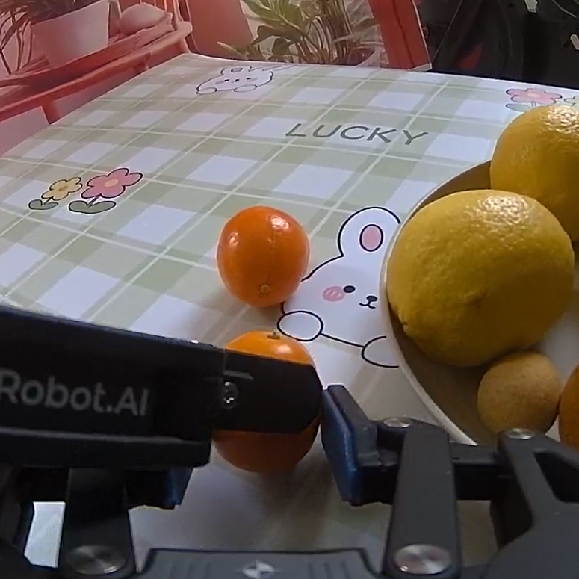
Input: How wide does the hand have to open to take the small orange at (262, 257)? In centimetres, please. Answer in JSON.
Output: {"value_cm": 3.6}
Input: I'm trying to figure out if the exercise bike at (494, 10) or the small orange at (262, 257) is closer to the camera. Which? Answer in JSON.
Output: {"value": "small orange"}
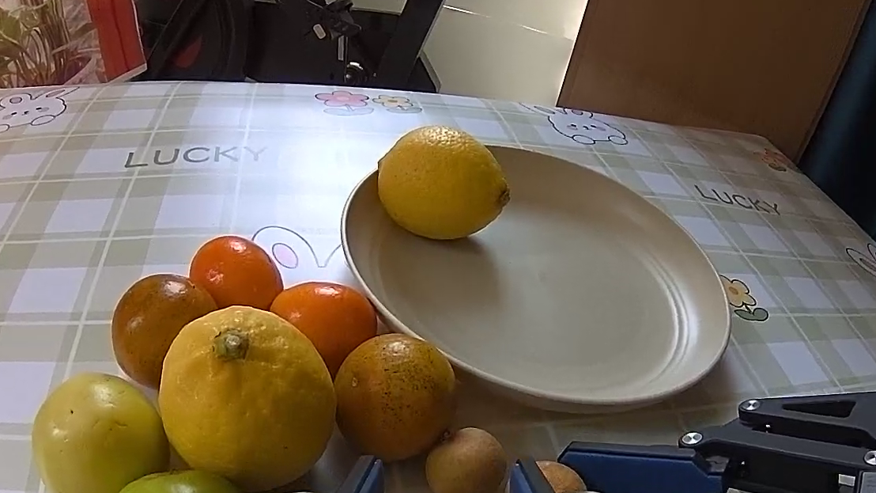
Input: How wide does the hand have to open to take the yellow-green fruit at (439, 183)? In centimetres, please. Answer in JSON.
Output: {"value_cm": 5.8}
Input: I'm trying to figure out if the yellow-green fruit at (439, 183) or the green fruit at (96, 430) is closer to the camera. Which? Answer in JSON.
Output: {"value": "green fruit"}
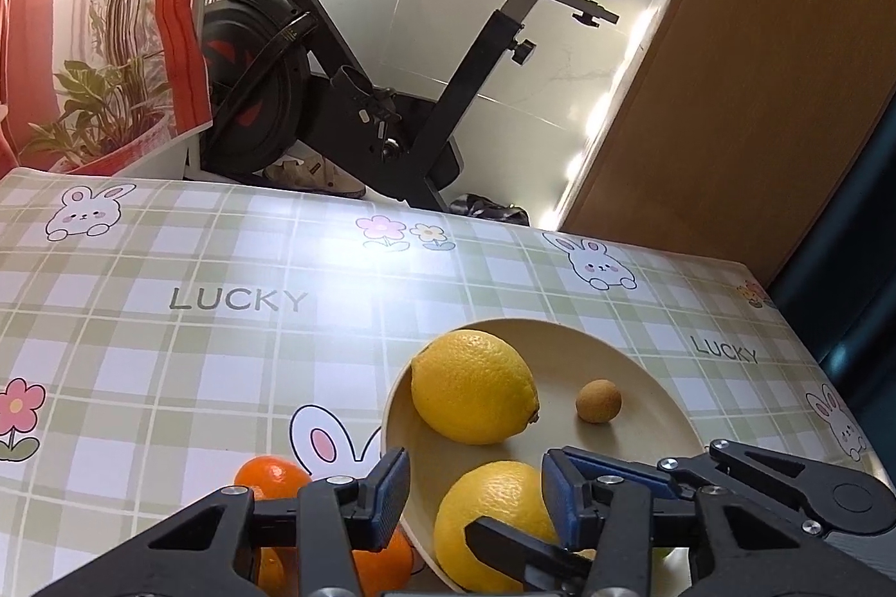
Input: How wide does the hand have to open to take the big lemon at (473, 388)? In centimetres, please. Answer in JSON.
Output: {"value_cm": 5.7}
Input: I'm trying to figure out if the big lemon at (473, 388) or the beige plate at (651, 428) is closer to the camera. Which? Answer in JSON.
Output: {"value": "big lemon"}
